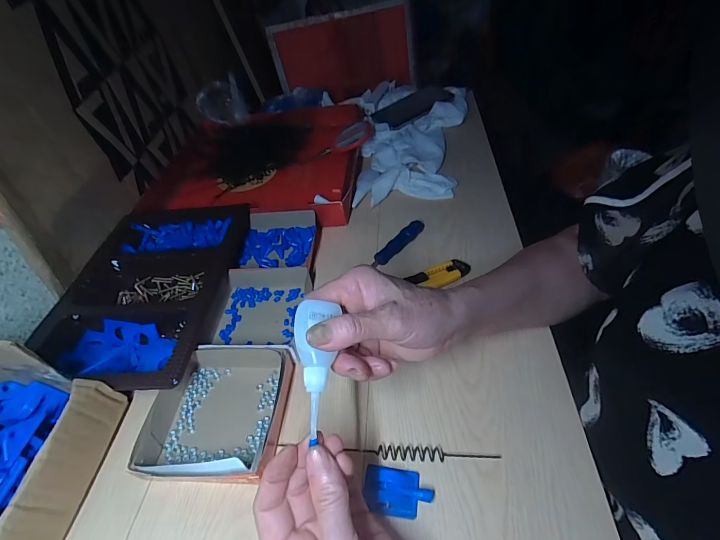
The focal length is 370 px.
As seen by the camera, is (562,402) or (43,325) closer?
(562,402)

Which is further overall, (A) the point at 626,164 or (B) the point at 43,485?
(A) the point at 626,164

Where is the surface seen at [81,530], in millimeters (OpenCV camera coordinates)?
(-237, 221, 313)

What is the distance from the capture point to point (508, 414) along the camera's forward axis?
0.346 m

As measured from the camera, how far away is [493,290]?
327mm

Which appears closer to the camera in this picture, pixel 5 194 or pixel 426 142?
pixel 5 194

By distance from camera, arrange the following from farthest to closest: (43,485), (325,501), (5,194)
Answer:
(5,194), (43,485), (325,501)

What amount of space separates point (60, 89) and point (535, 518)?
0.677 meters

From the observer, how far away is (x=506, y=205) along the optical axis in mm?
569

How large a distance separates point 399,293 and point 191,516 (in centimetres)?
26.1

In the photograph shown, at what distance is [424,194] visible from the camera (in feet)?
1.907

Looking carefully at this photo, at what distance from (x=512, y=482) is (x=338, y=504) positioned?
0.166 m

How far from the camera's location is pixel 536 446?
32.5cm

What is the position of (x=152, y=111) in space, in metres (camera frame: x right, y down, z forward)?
(-0.357, -0.273, 0.632)

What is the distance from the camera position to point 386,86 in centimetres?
81.0

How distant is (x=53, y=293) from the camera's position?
44.7cm

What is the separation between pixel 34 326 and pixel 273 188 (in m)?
0.372

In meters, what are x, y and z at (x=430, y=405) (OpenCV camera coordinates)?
(0.068, 0.131, 0.356)

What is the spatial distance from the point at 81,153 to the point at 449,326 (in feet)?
1.655

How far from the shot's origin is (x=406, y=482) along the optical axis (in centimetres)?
30.4

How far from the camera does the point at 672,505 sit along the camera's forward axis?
21.3 cm

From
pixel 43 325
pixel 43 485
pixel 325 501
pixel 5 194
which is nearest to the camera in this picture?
pixel 325 501

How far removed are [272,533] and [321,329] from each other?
132 mm
